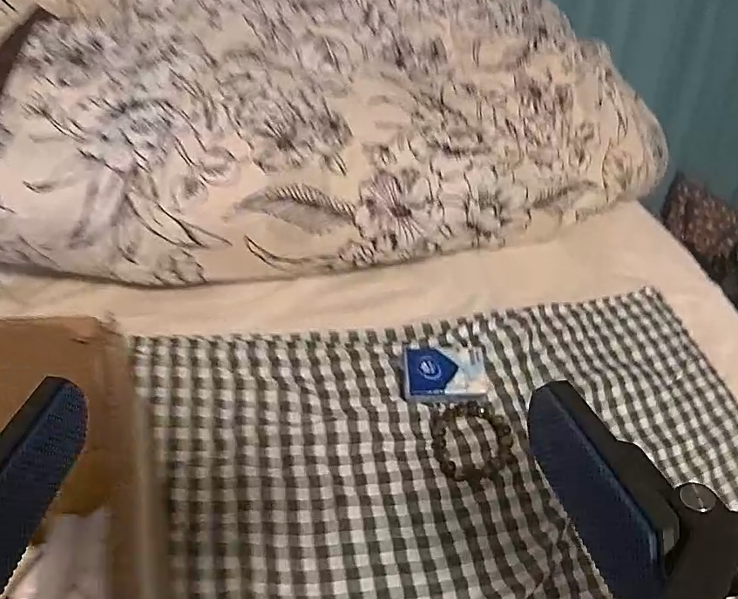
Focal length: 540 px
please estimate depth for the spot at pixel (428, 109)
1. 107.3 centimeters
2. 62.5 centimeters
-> 2. 62.5 centimeters
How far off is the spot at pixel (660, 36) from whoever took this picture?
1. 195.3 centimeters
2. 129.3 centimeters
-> 2. 129.3 centimeters
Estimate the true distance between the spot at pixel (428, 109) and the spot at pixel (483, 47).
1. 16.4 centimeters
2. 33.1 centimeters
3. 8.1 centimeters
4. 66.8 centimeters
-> 1. 16.4 centimeters
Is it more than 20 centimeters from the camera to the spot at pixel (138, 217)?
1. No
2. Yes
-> 2. Yes
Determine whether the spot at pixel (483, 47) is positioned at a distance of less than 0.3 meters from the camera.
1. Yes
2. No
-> 2. No
